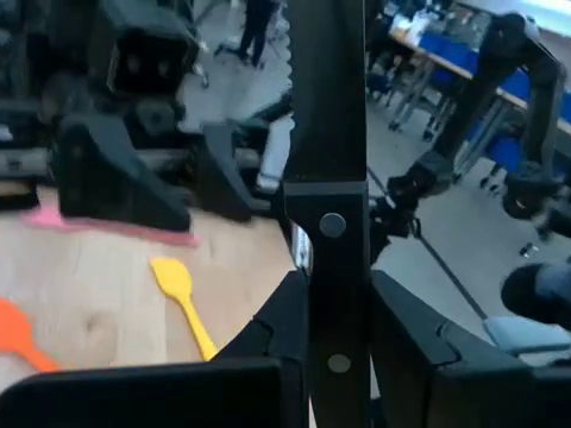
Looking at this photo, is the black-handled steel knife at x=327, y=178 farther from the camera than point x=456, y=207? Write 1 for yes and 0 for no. 0
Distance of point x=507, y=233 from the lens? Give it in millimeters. Approximately 3184 mm.
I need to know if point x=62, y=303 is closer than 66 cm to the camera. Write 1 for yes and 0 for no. 1
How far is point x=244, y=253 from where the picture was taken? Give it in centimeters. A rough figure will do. Approximately 54 cm.
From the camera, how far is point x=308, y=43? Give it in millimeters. Approximately 84 mm.
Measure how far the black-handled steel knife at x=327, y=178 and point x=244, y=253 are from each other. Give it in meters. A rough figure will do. Approximately 0.46 m.
